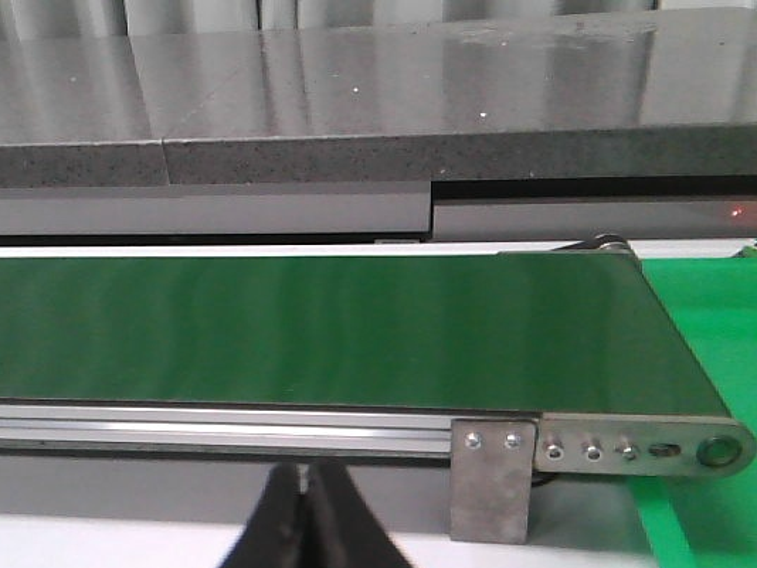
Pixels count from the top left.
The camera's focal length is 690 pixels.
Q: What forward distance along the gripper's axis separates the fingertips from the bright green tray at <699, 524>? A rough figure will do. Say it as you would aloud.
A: Sixteen centimetres
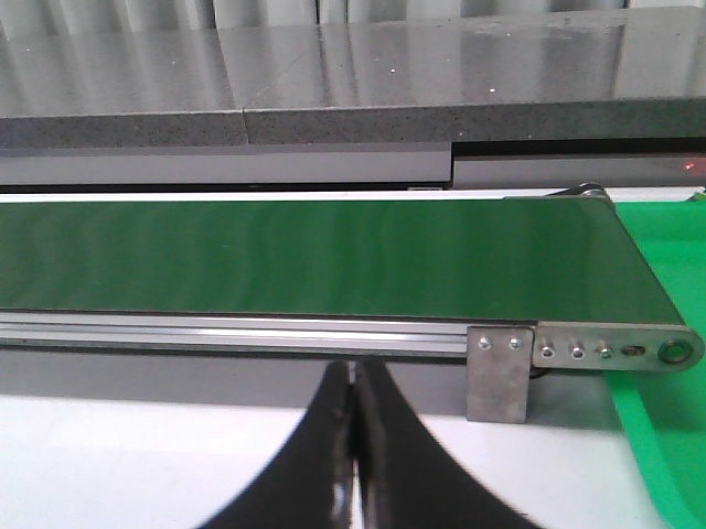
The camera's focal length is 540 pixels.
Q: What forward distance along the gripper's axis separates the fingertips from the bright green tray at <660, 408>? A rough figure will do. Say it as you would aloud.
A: Sixteen centimetres
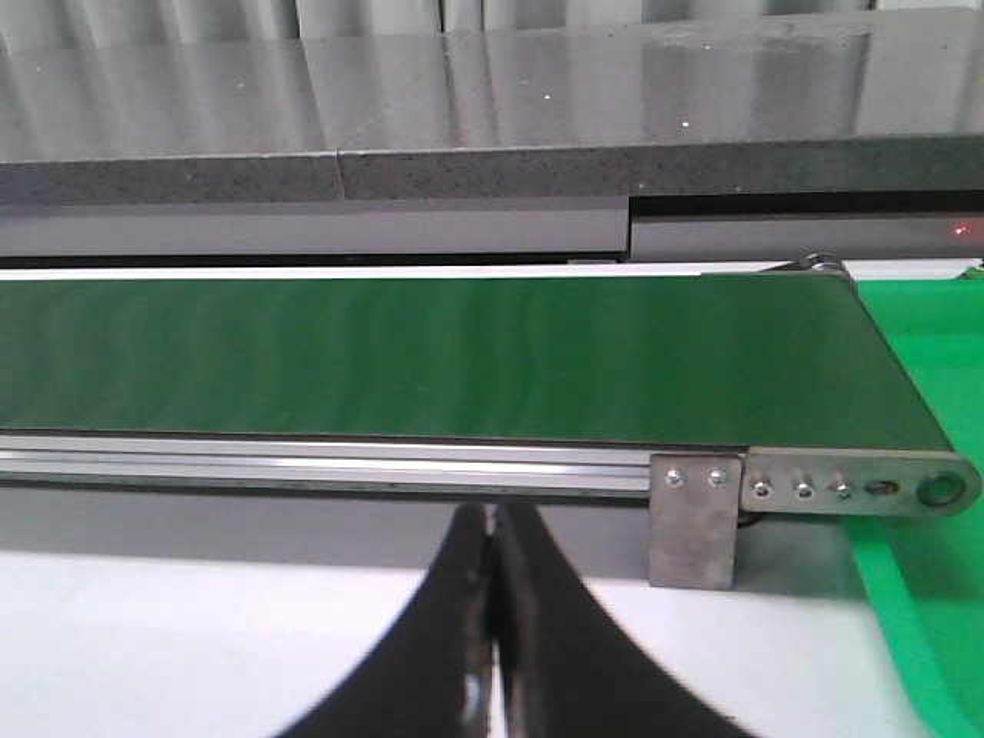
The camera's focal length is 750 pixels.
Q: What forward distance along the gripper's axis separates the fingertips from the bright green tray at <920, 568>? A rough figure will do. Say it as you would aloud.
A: Sixteen centimetres
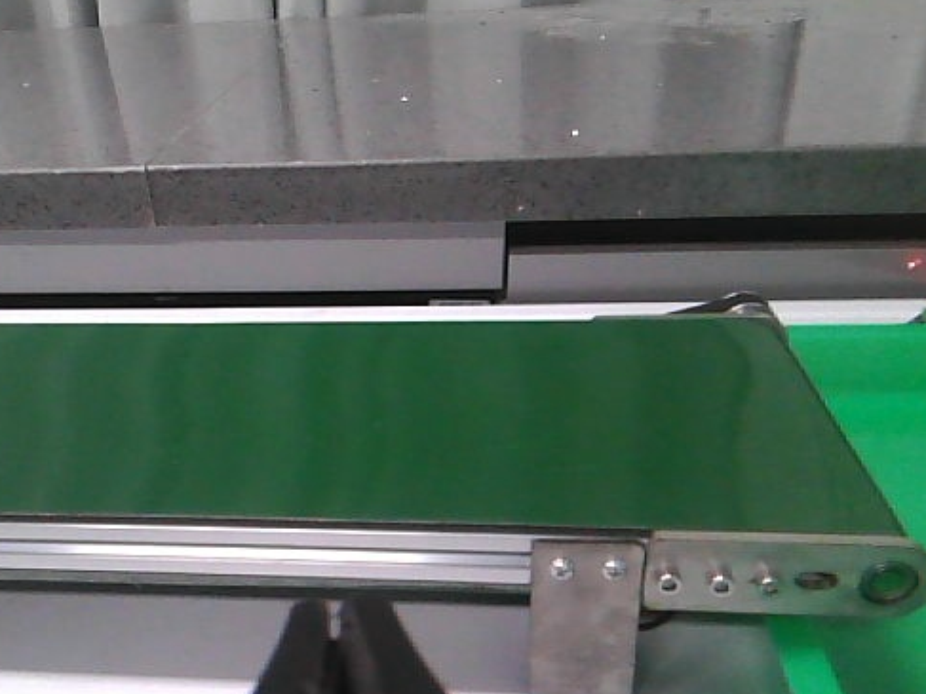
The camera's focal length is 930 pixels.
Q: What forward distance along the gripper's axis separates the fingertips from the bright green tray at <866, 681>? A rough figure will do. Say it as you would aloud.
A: Sixteen centimetres
